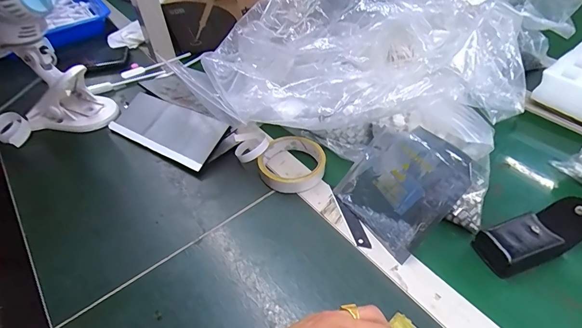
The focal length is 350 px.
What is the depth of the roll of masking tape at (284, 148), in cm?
48.7
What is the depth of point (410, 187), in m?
0.397
